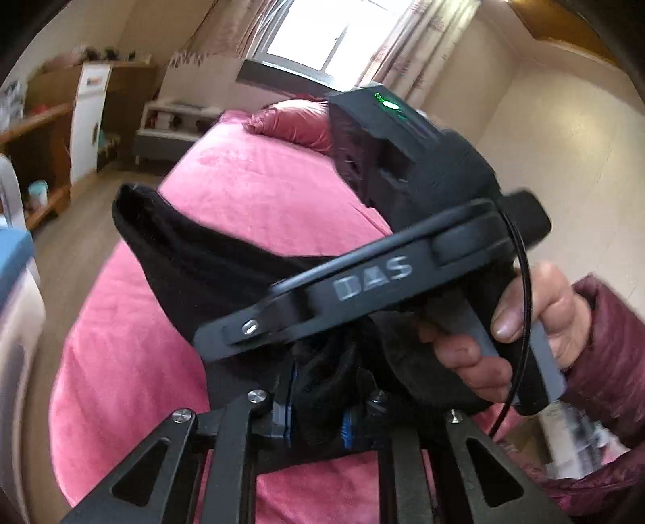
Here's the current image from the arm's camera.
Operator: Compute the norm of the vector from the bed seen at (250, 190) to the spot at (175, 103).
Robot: 1530 millimeters
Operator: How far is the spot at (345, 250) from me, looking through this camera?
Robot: 468 millimeters
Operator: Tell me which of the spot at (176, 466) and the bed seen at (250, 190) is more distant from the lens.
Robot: the bed seen at (250, 190)
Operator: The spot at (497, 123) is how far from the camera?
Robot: 1710 millimeters
